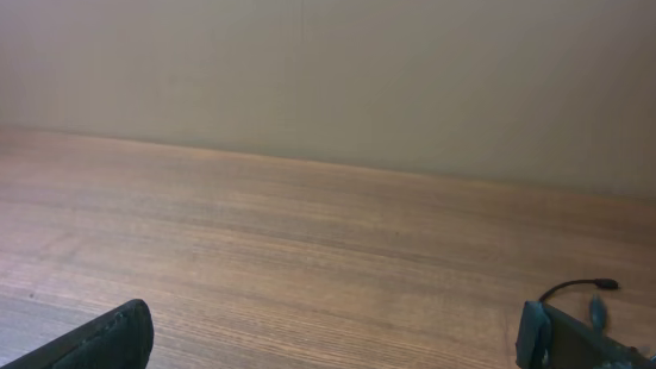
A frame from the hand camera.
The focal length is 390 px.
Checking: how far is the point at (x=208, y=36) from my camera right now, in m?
0.622 metres
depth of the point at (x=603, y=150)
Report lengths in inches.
21.7 inches
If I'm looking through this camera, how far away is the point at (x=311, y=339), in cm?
32.2 centimetres
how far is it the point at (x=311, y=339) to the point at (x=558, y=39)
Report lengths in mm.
495 millimetres
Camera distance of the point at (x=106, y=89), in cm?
71.2 centimetres
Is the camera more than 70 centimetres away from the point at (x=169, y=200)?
No
